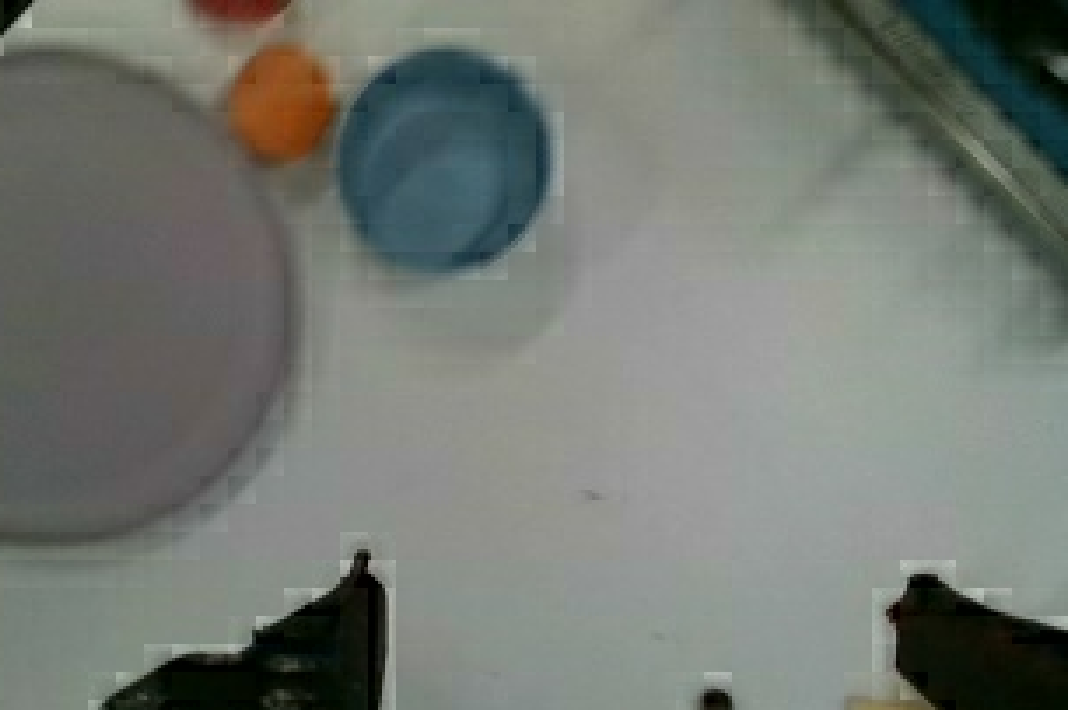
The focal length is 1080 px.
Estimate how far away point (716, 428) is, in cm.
56.4
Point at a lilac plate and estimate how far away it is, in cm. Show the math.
Pixel: (43, 288)
Edge pixels: (50, 50), (50, 540)
Size in the image = 540 - 50 = 490 px
True size ≈ 24.2 cm
Distance from the camera = focal length * true size / size in the image = 1080 * 24.2 / 490 = 53.3 cm
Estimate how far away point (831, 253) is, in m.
0.56
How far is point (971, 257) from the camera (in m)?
0.56
